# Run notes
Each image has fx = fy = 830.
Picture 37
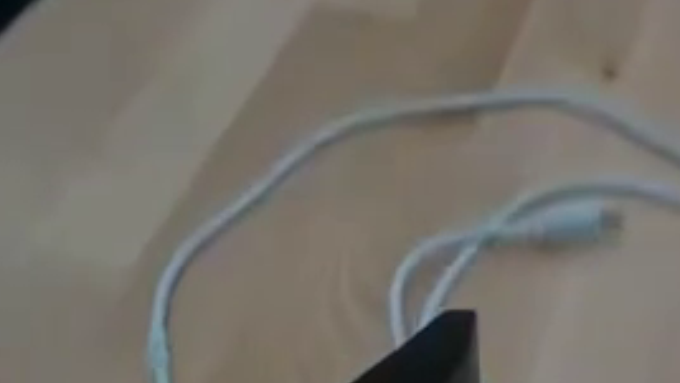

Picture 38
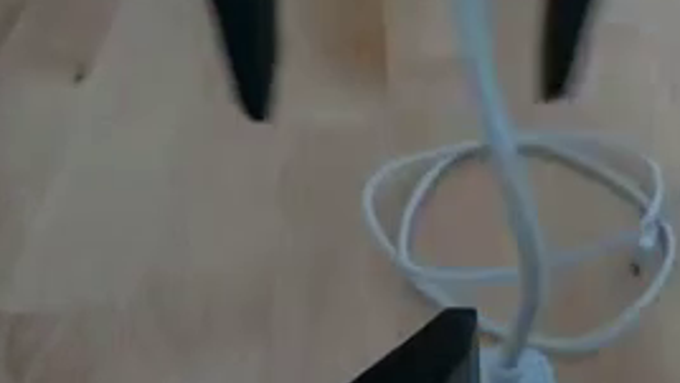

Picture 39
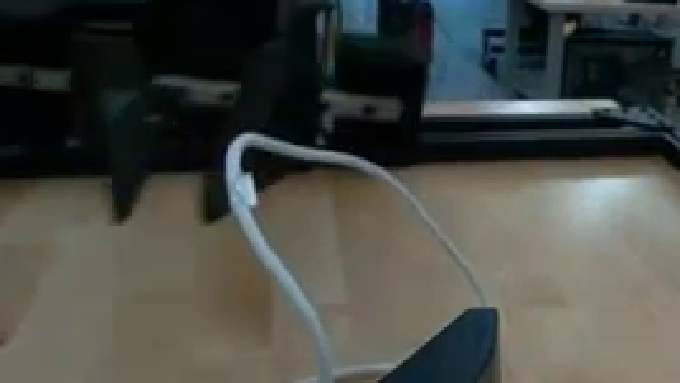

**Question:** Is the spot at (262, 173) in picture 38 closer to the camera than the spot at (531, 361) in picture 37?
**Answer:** Nope.

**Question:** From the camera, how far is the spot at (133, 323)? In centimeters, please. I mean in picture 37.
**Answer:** 25.1 cm.

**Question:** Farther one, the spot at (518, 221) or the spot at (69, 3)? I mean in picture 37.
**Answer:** The spot at (69, 3).

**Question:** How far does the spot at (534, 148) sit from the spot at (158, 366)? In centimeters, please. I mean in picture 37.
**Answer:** 12.7 cm.

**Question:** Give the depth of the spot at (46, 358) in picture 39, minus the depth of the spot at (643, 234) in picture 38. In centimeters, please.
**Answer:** 14.8 cm.

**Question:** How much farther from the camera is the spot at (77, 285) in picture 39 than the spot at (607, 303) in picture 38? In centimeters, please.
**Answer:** 23.9 cm.

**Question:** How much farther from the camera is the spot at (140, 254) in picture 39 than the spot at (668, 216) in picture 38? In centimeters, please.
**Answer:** 24.6 cm.

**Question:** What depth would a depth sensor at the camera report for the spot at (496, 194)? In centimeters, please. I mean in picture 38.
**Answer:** 31.5 cm.

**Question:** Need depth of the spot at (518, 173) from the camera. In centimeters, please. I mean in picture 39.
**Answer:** 66.2 cm.

